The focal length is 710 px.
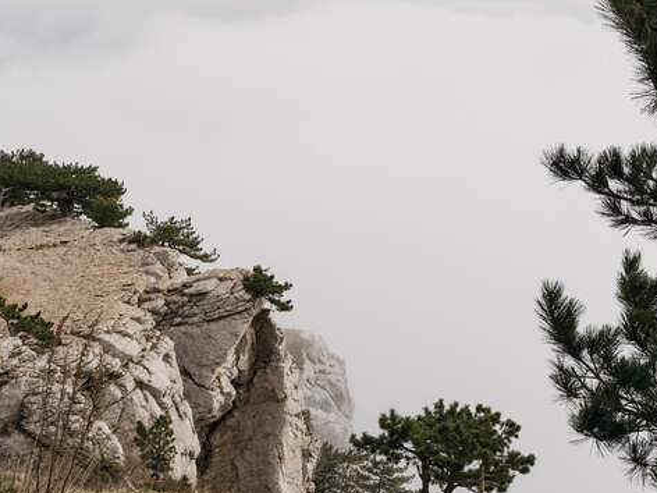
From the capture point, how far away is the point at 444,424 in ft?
71.7

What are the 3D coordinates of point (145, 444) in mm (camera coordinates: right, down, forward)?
(-5446, 5898, 21006)

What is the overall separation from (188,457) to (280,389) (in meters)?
8.59

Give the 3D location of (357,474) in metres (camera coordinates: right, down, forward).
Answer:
(2.14, 17.21, 53.76)

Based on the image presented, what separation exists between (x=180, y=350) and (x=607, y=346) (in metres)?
23.3

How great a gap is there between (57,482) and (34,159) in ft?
135

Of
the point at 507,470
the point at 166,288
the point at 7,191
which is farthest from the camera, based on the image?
the point at 7,191

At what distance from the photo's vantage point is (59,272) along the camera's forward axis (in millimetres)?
31230

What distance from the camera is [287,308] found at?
108ft

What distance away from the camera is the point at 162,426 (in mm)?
22234

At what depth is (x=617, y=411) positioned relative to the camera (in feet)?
29.7

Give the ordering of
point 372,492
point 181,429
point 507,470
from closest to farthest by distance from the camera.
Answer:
point 507,470 → point 181,429 → point 372,492

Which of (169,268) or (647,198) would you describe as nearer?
(647,198)

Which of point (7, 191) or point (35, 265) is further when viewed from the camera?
point (7, 191)

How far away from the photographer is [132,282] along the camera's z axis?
1196 inches

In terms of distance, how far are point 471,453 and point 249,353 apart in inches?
566

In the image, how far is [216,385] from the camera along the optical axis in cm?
3038

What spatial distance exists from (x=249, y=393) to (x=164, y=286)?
6683 mm

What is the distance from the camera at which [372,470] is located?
169 ft

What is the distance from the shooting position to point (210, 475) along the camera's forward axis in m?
31.4

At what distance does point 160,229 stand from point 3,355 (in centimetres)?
1349

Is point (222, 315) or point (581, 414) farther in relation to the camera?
point (222, 315)

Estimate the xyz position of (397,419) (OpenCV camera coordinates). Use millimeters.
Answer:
(2221, 5603, 23036)
